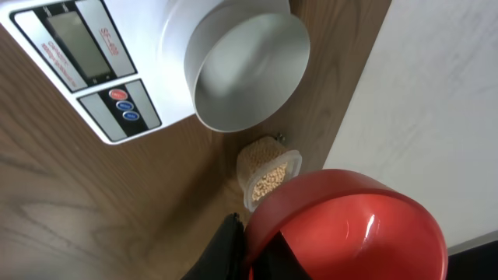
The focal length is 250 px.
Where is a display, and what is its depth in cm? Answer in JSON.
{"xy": [66, 22], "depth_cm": 17.2}
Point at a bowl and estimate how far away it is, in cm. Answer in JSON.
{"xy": [362, 234], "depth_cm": 10.0}
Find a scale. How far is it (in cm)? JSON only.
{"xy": [106, 46], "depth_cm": 19.5}
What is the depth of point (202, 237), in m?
0.668
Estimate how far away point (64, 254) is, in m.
0.381
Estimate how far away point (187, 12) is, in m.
0.196
